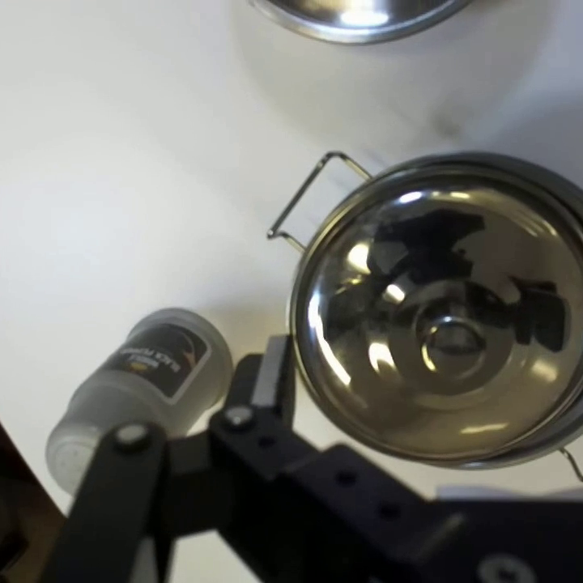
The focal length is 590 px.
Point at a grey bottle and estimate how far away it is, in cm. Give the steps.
Pixel: (155, 372)
Edges: (54, 481), (215, 328)
Apparent span = sqrt((215 - 54)^2 + (481 - 328)^2) = 222 px
Real span: about 8.0 cm
Distance = focal length * real span / apparent span = 590 * 8.0 / 222 = 21.3 cm
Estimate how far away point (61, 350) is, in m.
0.264
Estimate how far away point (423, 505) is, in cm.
8.6
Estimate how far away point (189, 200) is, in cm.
22.6
